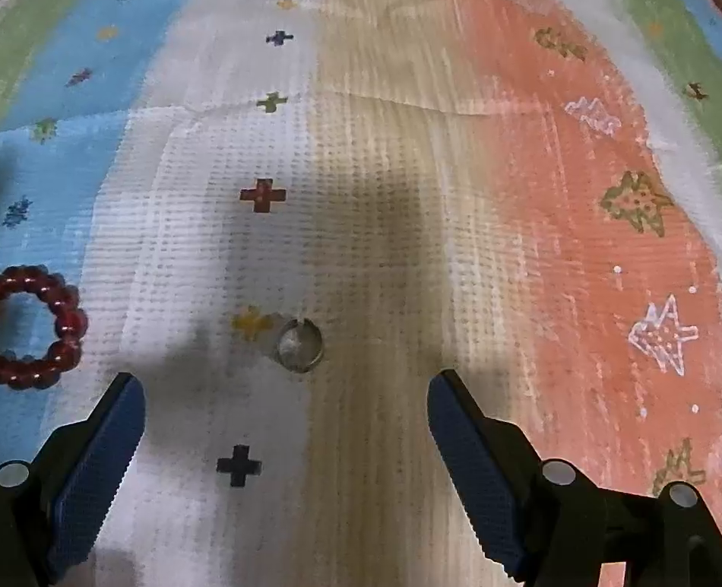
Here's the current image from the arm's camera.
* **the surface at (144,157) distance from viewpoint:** 211 mm
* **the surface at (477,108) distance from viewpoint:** 230 mm
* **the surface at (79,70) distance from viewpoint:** 246 mm
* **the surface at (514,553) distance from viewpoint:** 70 mm
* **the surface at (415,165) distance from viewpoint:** 211 mm
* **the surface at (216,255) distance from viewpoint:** 188 mm
